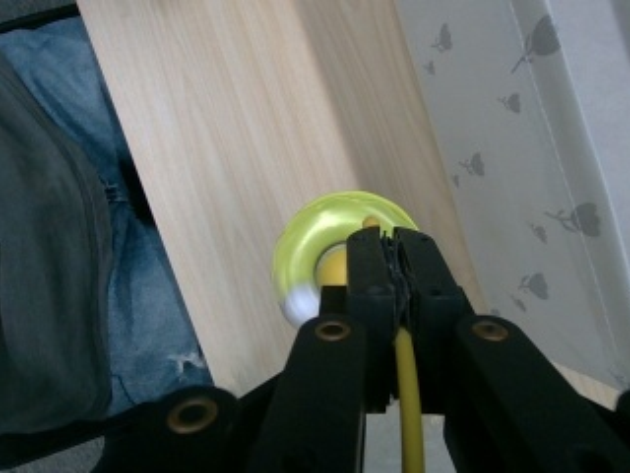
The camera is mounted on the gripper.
I'd like the distance from the camera to the point at (581,314). Roughly is fine.
Answer: about 24cm
Less than 6cm from the camera: is that where the thin yellow stick is?
Answer: no
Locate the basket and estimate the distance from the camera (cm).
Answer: not in frame
